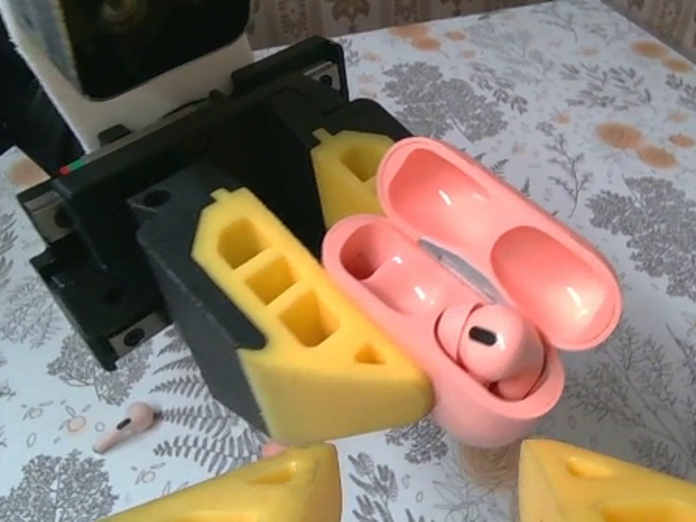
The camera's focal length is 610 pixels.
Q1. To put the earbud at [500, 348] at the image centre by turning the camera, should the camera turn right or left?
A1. right

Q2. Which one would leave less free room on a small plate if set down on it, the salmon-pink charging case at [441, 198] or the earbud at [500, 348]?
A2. the salmon-pink charging case

